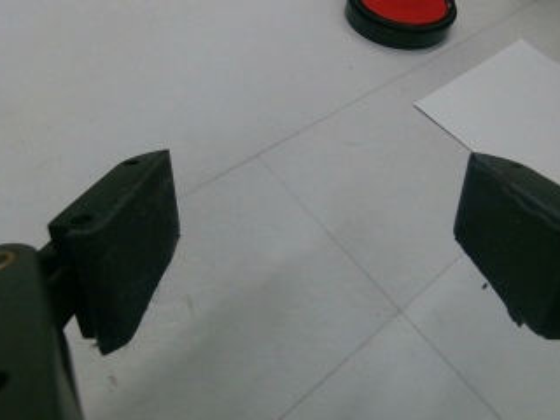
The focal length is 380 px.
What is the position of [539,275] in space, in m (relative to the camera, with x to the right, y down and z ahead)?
(0.052, 0.013, 0.074)

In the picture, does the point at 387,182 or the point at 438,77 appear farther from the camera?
the point at 438,77

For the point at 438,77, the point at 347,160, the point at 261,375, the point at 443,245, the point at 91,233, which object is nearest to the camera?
the point at 91,233

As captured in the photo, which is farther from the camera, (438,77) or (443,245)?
(438,77)

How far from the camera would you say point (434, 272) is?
0.15 metres

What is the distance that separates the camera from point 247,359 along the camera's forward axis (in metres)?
0.13

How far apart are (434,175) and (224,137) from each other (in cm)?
10.1

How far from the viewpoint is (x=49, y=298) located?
6.3 centimetres

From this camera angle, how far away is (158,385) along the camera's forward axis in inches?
4.90

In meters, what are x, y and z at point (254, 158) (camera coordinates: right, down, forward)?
(-0.012, -0.024, 0.177)

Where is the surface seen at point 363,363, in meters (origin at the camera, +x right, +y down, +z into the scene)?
(0.029, 0.053, 0.131)

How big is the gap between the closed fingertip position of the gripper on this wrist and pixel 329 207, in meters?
0.06

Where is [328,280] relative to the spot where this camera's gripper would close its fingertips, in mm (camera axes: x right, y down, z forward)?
(10, 32, 39)

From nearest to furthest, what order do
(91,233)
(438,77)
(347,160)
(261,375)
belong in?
(91,233) → (261,375) → (347,160) → (438,77)

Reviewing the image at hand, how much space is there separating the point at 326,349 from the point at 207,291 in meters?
0.05

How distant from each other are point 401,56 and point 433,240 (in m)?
0.12

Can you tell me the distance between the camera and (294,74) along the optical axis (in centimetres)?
21.0

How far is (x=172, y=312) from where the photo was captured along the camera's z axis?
0.451 feet

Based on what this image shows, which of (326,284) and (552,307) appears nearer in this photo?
(552,307)

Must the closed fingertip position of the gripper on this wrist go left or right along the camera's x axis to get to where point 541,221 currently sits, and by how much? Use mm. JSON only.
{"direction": "right", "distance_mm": 43}

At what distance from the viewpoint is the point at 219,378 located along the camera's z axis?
0.415 ft

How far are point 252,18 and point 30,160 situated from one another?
0.15 metres

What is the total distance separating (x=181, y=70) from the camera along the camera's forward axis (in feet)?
0.68

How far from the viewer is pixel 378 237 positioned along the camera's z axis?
0.519 feet

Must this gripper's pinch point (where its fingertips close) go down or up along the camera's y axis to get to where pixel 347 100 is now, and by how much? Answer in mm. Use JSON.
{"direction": "up", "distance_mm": 54}

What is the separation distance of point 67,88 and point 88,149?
4.5 cm

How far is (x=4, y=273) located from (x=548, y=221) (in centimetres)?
9.8
